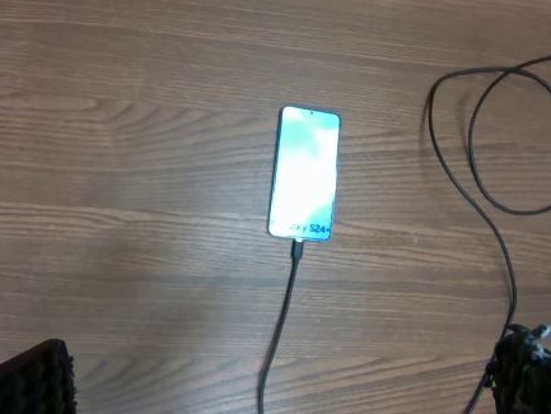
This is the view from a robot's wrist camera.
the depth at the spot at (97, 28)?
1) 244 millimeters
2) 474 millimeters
2
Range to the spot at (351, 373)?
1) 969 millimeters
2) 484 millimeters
2
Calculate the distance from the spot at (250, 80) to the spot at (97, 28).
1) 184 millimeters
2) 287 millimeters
1
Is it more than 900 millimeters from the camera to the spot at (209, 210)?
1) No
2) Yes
1
